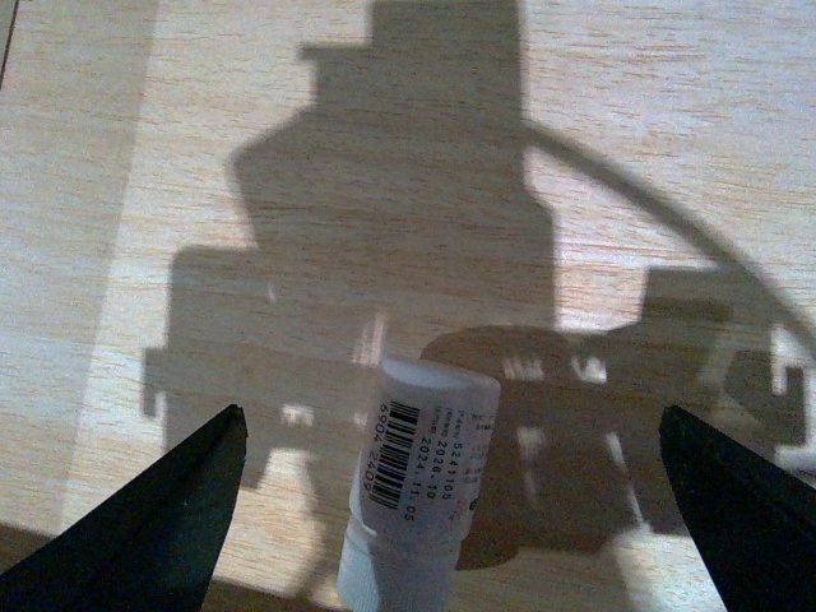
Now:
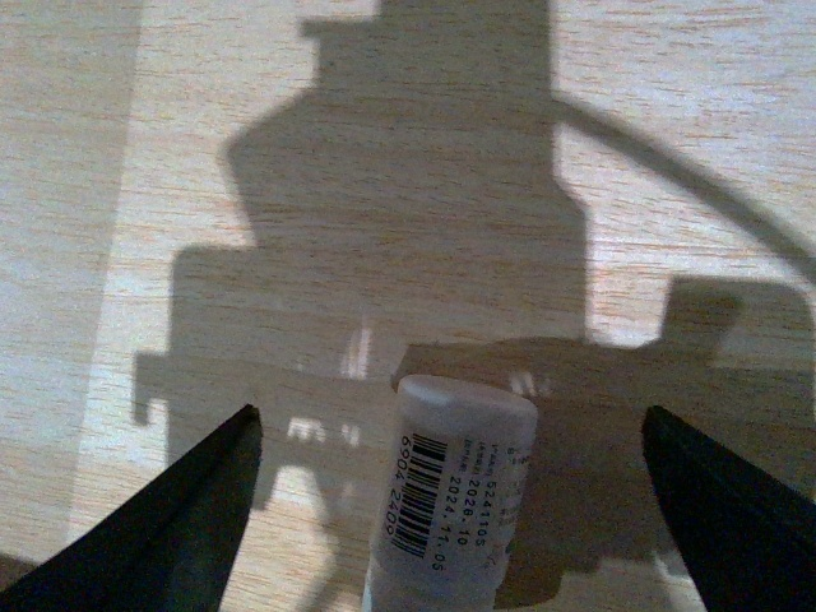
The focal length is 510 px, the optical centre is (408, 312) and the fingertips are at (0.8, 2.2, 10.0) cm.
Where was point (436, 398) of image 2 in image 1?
[411, 372]
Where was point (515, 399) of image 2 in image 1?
[481, 376]
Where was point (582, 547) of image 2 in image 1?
[538, 514]
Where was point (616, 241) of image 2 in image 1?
[574, 242]
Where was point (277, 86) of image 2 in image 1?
[276, 96]
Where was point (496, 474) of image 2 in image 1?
[462, 437]
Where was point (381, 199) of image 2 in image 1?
[368, 200]
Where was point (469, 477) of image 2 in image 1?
[438, 438]
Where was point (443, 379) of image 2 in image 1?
[418, 359]
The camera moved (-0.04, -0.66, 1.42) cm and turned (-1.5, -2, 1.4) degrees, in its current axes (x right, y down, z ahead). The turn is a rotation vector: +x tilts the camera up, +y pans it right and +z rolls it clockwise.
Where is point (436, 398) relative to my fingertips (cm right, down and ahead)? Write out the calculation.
Match in image 1: (411, 372)
Lens distortion: small
Corrected for the turn = (411, 372) rotated by (1.5, 2, -1.4) degrees = (430, 358)
Parallax in y = 358 - 398 = -40 px
Pixels from centre = 358 - 312 = 46 px
Depth = (focal length · move down - pixels from centre · move ahead) / parallax = (510 · (-0.66) - 46 · 1.42) / (-40) = (-336.6 - 65.32) / (-40) = -401.92 / (-40) = 10.0 cm
Right of the camera = (x - centre x) · depth / focal length = (436 - 408) · 10.0 / 510 = 0.5 cm
Down from the camera = (y - centre y) · depth / focal length = (398 - 312) · 10.0 / 510 = 1.7 cm
From the fingertips = (right, down, depth) - fingertips = (0.5, 1.7, 10.0) - (0.8, 2.2, 10.0) = (-0.3, -0.5, 0.0) cm
Between the fingers? yes
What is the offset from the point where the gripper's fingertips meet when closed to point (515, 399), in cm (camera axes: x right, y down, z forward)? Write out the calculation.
Match in image 1: (481, 376)
Lens distortion: small
Corrected for the turn = (481, 376) rotated by (1.5, 2, -1.4) degrees = (500, 361)
Parallax in y = 361 - 399 = -38 px
Pixels from centre = 361 - 312 = 49 px
Depth = (focal length · move down - pixels from centre · move ahead) / parallax = (510 · (-0.66) - 49 · 1.42) / (-38) = (-336.6 - 69.58) / (-38) = -406.18 / (-38) = 10.7 cm
Right of the camera = (x - centre x) · depth / focal length = (515 - 408) · 10.7 / 510 = 2.2 cm
Down from the camera = (y - centre y) · depth / focal length = (399 - 312) · 10.7 / 510 = 1.8 cm
From the fingertips = (right, down, depth) - fingertips = (2.2, 1.8, 10.7) - (0.8, 2.2, 10.0) = (1.4, -0.4, 0.7) cm
Between the fingers? maybe
